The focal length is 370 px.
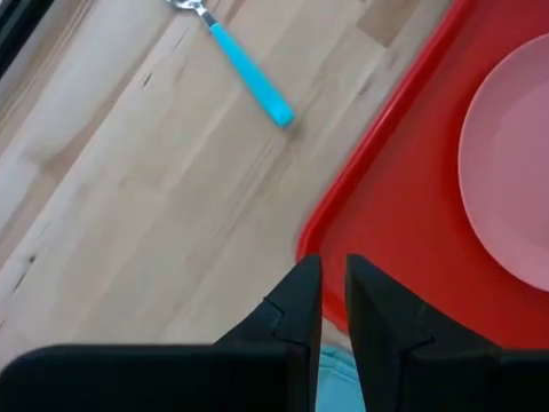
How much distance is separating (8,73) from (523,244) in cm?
50.6

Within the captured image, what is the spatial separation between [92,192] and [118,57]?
5.00 inches

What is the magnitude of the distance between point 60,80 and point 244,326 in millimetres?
372

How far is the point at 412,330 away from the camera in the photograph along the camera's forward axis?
6.2 centimetres

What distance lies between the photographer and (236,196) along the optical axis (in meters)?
0.354

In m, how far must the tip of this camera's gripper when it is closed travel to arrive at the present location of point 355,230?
0.249

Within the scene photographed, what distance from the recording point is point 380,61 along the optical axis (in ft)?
1.139

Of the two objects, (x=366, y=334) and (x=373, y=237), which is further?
(x=373, y=237)

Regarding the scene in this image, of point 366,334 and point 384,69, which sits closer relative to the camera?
point 366,334

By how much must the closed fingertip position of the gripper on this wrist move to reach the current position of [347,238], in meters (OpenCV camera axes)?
(0.051, 0.011, 0.242)

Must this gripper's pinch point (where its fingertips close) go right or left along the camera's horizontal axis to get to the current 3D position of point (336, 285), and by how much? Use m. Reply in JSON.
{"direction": "right", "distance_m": 0.041}

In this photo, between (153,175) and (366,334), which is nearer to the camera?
(366,334)

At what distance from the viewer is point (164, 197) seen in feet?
1.167

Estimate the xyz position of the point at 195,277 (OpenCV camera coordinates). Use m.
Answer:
(-0.075, 0.068, 0.357)

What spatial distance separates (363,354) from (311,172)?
10.82 inches

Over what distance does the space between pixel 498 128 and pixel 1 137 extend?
465 mm

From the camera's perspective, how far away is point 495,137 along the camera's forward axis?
341mm

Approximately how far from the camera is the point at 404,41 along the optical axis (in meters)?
0.346

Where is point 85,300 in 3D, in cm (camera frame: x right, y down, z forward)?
(-17.7, 8.9, 36.0)

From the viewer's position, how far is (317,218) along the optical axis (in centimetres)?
34.4

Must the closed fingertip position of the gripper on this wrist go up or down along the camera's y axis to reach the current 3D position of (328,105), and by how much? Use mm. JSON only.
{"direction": "up", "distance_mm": 115}

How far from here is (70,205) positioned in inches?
14.09

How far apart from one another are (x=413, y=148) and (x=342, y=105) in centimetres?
7.9

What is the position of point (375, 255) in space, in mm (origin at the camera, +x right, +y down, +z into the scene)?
(98, 48, 349)

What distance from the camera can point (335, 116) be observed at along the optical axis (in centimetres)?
35.0
